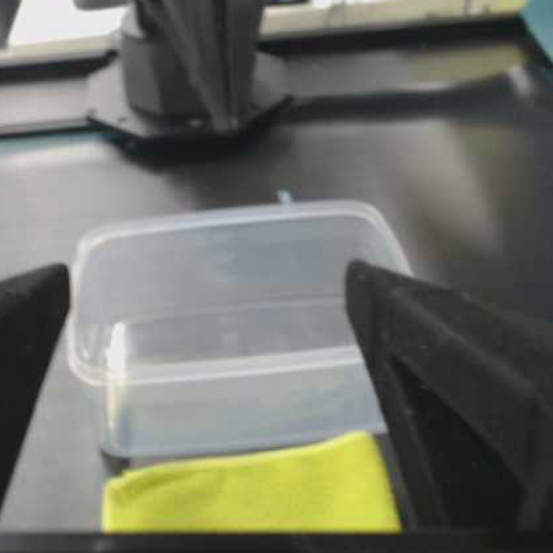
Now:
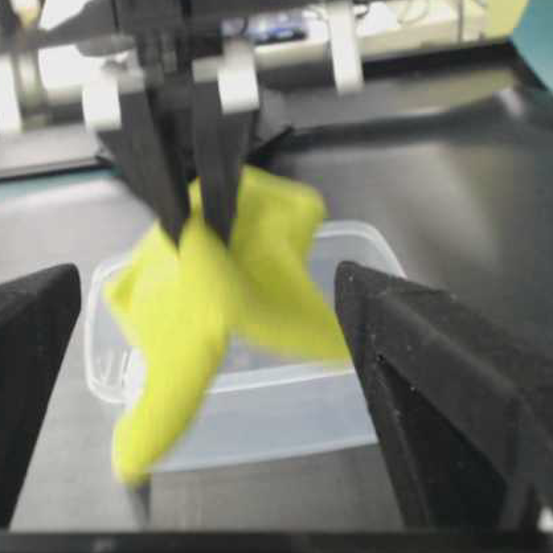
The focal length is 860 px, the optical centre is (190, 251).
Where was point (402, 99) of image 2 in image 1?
[407, 72]
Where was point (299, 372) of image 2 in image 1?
[295, 360]
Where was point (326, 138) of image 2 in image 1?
[327, 109]
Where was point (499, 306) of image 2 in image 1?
[501, 295]
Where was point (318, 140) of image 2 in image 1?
[318, 112]
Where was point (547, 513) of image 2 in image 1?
on the gripper
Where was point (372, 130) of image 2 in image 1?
[375, 103]
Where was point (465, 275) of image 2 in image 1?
[466, 261]
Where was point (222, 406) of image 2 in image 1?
[213, 392]
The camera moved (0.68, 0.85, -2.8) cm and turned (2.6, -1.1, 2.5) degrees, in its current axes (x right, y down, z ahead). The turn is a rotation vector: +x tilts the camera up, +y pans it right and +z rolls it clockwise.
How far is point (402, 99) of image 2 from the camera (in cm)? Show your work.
Same point in image 1: (407, 72)
Lens distortion: small
With the camera's turn undone = (407, 72) rotated by (-2.6, 1.1, -2.5) degrees = (416, 102)
Shift in x = 416 − 402 = 14 px
Pixels from centre = 416 − 190 = 226 px
Depth = (focal length × move right − pixels from centre × move ahead) ÷ shift = (860 × 0.68 − 226 × (-2.8)) ÷ 14 = (584.8 − (-632.8)) ÷ 14 = 1217.6 ÷ 14 = 87.0 cm
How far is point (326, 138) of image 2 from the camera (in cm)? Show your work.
Same point in image 1: (327, 109)
Lens distortion: small
With the camera's turn undone = (327, 109) rotated by (-2.6, 1.1, -2.5) degrees = (338, 142)
Shift in x = 338 − 326 = 12 px
Pixels from centre = 338 − 190 = 148 px
Depth = (focal length × move right − pixels from centre × move ahead) ÷ shift = (860 × 0.68 − 148 × (-2.8)) ÷ 12 = (584.8 − (-414.4)) ÷ 12 = 999.2 ÷ 12 = 83.3 cm
